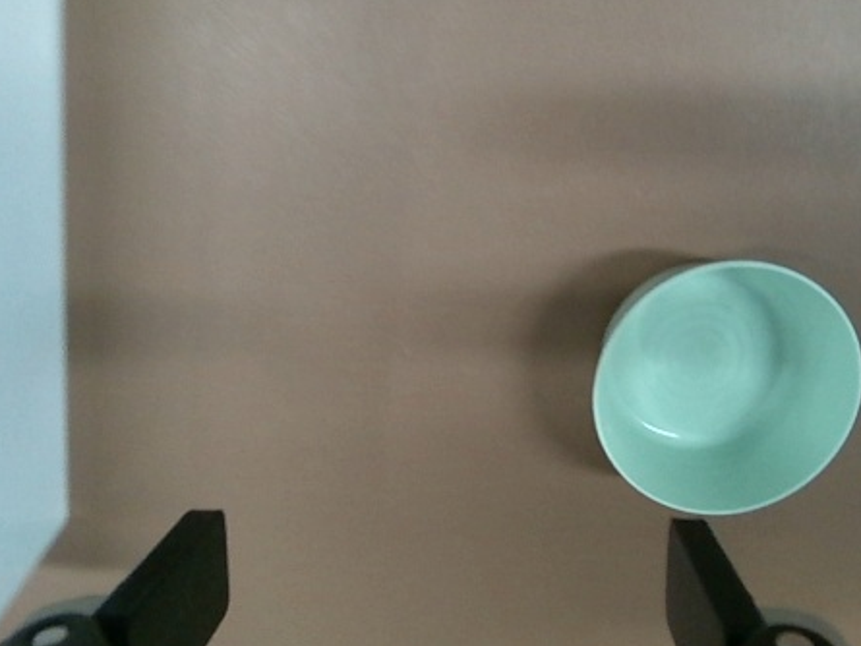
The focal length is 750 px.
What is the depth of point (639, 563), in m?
0.402
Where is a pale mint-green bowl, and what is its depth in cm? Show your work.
Location: (728, 387)
Edges: (728, 262), (728, 513)
Size in the image = 513 - 262 = 251 px
Physical size: about 11.8 cm
Distance = focal length * physical size / size in the image = 750 * 11.8 / 251 = 35.3 cm
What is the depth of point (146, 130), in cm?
33.4
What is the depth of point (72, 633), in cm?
10.5
